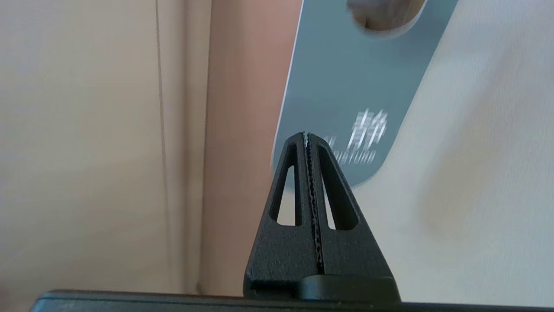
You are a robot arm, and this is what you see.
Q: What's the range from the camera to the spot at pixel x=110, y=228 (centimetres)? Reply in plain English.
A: Seen from the camera, the spot at pixel x=110, y=228 lies at a depth of 48.9 cm.
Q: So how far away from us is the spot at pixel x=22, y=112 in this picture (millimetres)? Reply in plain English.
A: The estimated depth of the spot at pixel x=22, y=112 from the camera is 313 mm.
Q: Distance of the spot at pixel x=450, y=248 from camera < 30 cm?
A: Yes
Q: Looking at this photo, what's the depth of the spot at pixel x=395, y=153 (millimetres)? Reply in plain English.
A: The distance from the camera to the spot at pixel x=395, y=153 is 221 mm.
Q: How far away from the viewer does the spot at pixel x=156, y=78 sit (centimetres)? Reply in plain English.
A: The spot at pixel x=156, y=78 has a depth from the camera of 37.6 cm.
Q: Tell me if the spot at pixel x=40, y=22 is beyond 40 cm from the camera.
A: No
